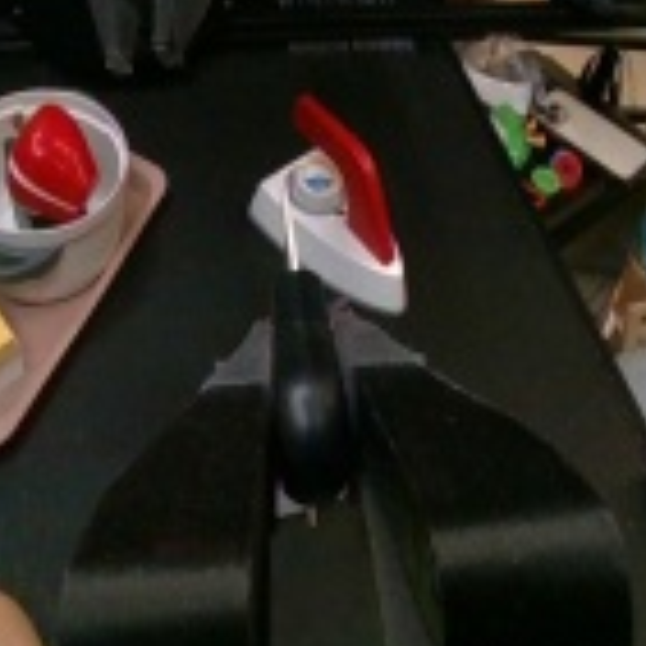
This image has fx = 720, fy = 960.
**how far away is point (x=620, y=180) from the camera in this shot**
about 749mm

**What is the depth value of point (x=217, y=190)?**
about 548mm

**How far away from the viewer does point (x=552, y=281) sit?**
about 542mm

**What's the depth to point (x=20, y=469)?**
about 408mm

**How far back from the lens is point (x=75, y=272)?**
about 459mm

